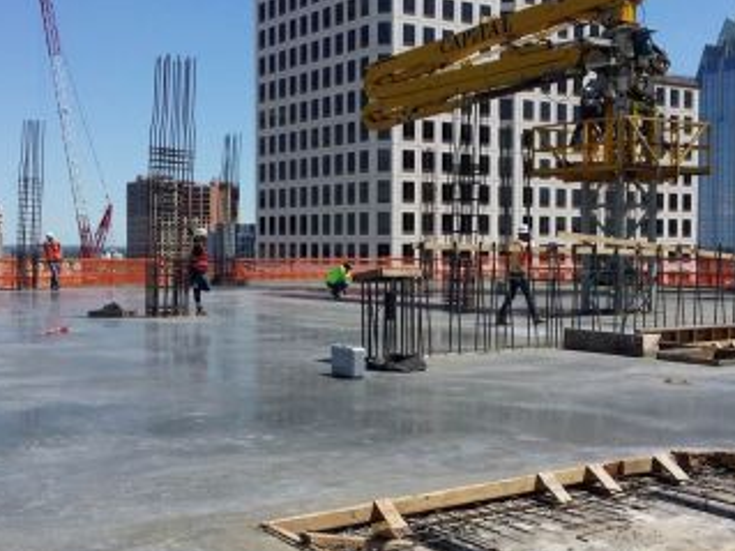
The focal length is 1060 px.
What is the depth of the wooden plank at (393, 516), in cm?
700.4
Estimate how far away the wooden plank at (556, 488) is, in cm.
812.5
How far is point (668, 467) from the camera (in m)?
8.801
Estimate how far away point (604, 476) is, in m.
8.355
